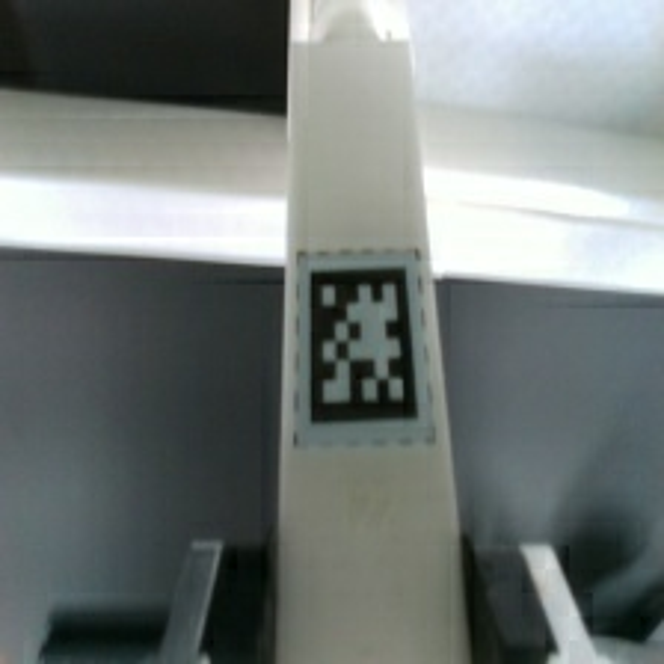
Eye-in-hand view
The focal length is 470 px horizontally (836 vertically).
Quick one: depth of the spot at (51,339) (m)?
0.254 m.
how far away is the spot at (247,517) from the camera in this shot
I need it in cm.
34.3 cm.
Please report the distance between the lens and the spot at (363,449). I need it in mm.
81 mm.
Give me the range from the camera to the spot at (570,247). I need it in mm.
188 mm.
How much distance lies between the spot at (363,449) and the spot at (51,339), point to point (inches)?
9.3 in.
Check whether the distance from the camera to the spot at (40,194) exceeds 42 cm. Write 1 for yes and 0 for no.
0
